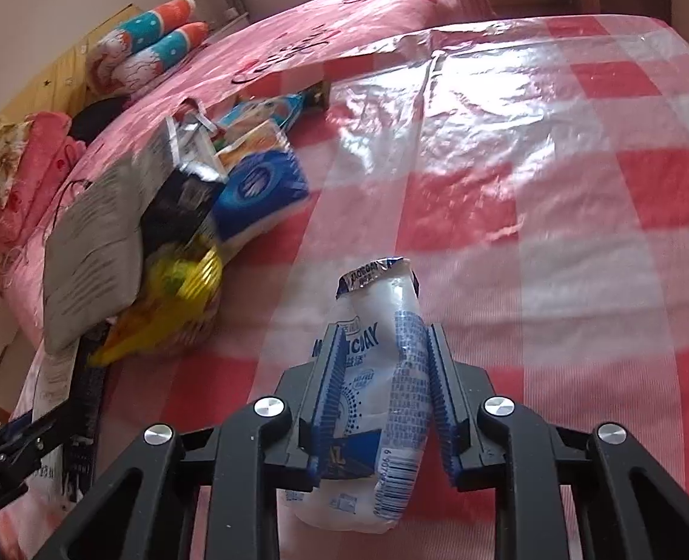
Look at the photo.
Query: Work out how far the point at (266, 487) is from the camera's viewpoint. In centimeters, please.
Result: 6.3 cm
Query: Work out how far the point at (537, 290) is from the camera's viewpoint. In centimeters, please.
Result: 13.0 cm
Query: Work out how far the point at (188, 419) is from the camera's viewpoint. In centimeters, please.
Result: 16.6 cm
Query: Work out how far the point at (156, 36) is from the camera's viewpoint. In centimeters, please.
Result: 157.1 cm
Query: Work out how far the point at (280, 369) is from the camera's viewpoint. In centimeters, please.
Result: 16.1 cm
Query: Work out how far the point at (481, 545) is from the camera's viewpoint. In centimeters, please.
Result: 8.9 cm
